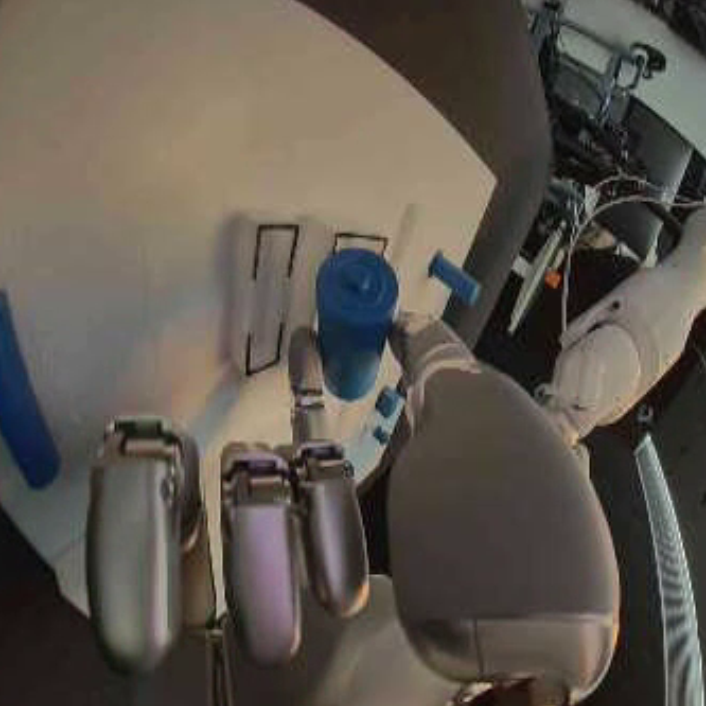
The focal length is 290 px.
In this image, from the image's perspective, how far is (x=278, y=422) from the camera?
0.177 m

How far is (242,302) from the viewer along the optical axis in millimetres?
110

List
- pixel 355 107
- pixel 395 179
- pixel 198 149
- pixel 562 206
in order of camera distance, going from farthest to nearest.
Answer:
pixel 562 206 → pixel 395 179 → pixel 355 107 → pixel 198 149

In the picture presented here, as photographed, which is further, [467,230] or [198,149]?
[467,230]

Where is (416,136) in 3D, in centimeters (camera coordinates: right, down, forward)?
(3.5, -10.1, 14.9)

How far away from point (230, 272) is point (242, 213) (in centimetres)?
1.9

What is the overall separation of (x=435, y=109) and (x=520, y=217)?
38.4 cm

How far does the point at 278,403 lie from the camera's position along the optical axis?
0.170 meters

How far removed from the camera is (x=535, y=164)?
0.368 meters

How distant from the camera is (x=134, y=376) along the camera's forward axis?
0.295ft

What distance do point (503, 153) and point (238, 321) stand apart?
293 mm

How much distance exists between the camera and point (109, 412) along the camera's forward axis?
85mm

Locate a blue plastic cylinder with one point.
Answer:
(350, 321)

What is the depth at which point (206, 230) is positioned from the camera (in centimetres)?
9.2

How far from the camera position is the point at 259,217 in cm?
10.6

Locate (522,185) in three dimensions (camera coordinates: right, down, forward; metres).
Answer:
(0.247, -0.211, 0.365)

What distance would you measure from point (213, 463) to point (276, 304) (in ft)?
0.271

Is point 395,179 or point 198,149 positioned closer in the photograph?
point 198,149
